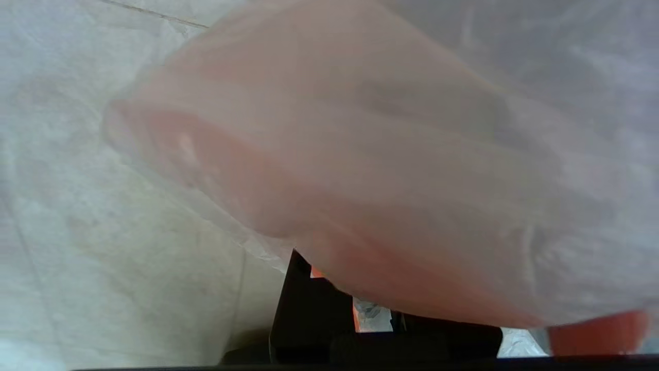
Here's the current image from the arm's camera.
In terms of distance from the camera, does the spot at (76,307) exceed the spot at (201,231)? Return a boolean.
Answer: True
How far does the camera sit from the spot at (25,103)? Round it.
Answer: 34 cm
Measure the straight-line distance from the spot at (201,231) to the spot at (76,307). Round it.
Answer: 29 cm
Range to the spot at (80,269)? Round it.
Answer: 48 cm
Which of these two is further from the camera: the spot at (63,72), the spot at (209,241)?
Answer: The spot at (209,241)
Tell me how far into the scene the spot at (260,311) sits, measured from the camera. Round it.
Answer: 54 cm
